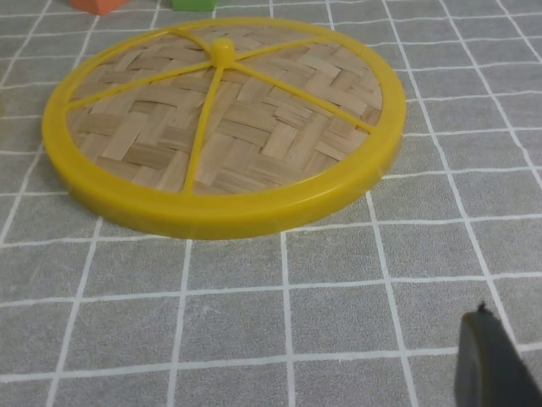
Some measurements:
Which one is closer up, the spot at pixel (34, 145) or the spot at pixel (441, 406)? Return JSON.
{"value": "spot at pixel (441, 406)"}
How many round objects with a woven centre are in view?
Just one
From where this photo was taken, how far away is the lid at (256, 132)? In centimeters, please. Return JSON.
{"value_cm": 32.3}
Which would the camera see as farther away: the spot at pixel (144, 95) or the spot at pixel (487, 266)? Return JSON.
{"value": "spot at pixel (144, 95)"}
please estimate depth for the spot at pixel (119, 34)
In centimeters, please. Return JSON.
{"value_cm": 48.1}
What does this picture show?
A round yellow-rimmed lid with a woven centre lies on a grey surface with a white grid, with parts of an orange and a green object at the top edge and a dark gripper tip at the lower right.
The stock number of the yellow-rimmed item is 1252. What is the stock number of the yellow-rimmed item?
Its stock number is 1252.
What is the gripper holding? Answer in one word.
Nothing
